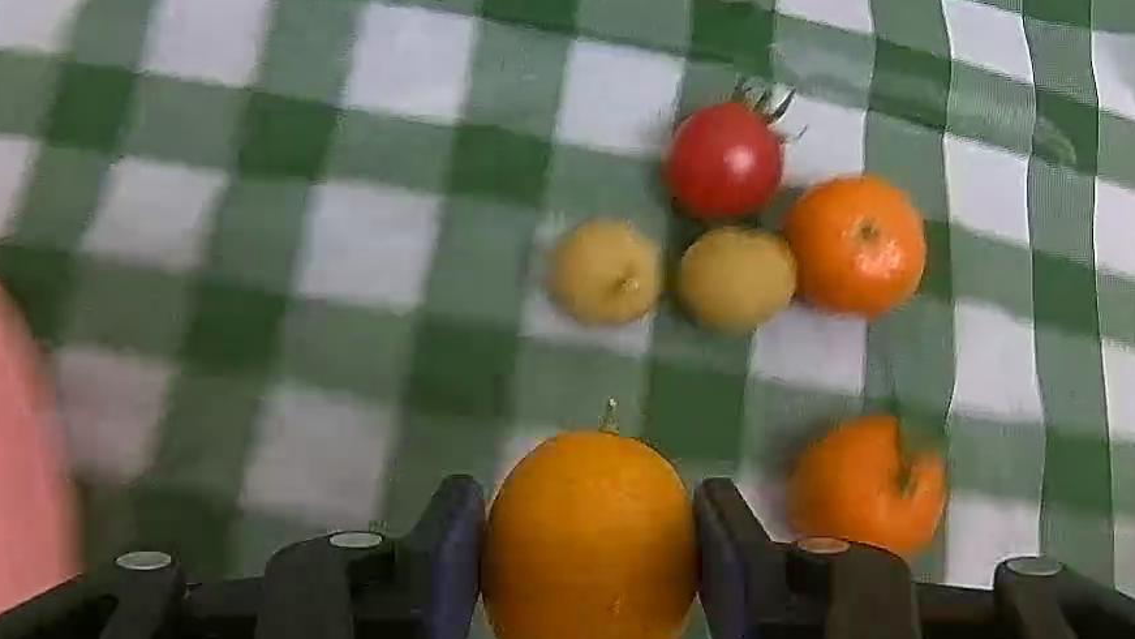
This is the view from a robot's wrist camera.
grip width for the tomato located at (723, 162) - 3.3 cm.
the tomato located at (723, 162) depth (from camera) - 25.3 cm.
